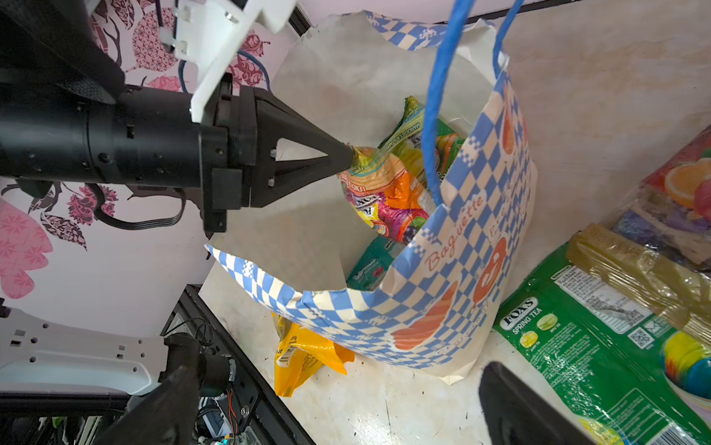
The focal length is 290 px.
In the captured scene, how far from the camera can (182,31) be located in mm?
150

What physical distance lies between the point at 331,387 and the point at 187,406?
0.387 m

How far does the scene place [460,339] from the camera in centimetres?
24.2

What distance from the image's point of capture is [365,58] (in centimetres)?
32.6

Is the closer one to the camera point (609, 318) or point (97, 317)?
point (609, 318)

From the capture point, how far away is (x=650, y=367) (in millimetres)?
253

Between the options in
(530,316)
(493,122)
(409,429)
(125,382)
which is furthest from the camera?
(125,382)

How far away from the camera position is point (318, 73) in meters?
0.341

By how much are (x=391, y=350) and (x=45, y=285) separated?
72.3cm

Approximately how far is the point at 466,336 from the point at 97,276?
0.743 metres

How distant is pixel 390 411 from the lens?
373mm

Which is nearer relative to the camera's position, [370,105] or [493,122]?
[493,122]

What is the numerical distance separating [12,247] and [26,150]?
0.584 m

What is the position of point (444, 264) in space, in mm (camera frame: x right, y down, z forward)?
(47, 21, 162)

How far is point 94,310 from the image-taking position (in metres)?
0.617

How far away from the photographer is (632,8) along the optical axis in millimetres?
404

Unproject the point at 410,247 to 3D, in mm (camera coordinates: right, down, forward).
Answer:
(26, 11, 145)

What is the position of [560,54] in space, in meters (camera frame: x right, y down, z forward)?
(0.295, -0.226, 0.435)

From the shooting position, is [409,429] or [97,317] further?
[97,317]

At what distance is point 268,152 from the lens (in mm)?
193

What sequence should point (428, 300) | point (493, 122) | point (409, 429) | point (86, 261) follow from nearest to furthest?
1. point (493, 122)
2. point (428, 300)
3. point (409, 429)
4. point (86, 261)

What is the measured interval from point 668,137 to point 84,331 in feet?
2.311

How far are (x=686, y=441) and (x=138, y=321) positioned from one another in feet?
2.939
